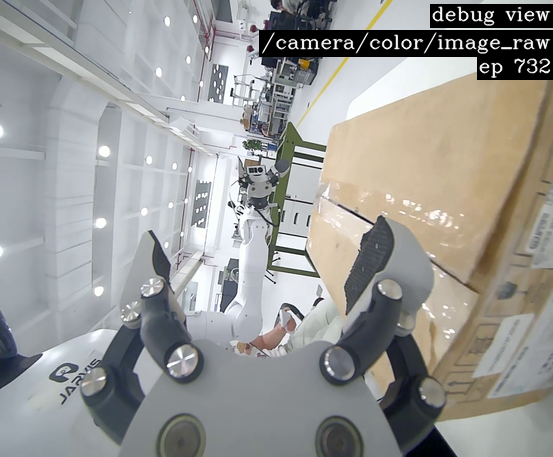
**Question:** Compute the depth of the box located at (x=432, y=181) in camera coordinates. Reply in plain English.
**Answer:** 0.13 meters.

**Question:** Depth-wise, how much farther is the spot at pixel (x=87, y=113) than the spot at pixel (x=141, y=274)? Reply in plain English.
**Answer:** 3.61 meters.

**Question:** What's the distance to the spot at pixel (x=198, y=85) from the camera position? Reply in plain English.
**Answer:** It's roughly 6.14 meters from the lens.

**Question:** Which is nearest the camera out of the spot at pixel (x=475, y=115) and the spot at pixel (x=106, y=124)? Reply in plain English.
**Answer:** The spot at pixel (x=475, y=115) is in front.

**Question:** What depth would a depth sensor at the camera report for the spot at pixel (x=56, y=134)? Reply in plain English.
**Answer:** The depth is 3.34 meters.

